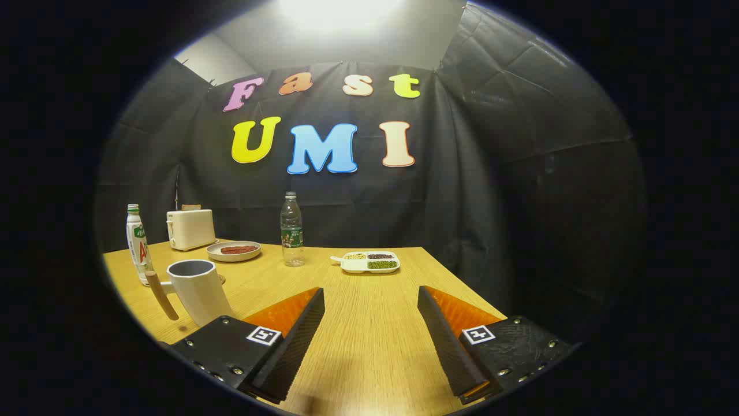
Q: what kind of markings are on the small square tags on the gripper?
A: they have black and white blocky patterns, like little printed codes.
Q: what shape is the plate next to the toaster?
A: the plate is round with a raised rim.
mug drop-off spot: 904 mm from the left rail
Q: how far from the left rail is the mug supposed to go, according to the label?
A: 904 mm
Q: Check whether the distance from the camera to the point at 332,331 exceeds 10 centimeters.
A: Yes
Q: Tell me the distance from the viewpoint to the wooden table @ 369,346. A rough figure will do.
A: 18 centimeters
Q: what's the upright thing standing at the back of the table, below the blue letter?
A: a clear plastic bottle
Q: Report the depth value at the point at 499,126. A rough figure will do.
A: 57 centimeters
